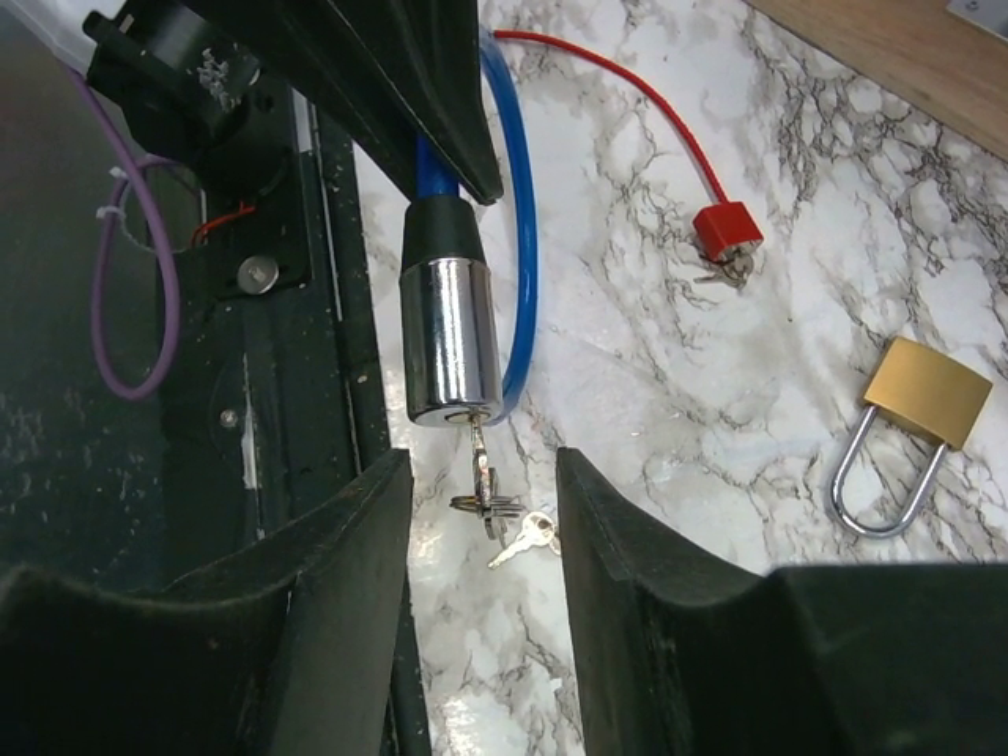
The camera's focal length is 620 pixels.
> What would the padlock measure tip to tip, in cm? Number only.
11.4
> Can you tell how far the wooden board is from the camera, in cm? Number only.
40.6
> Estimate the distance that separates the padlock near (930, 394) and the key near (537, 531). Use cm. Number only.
23.4
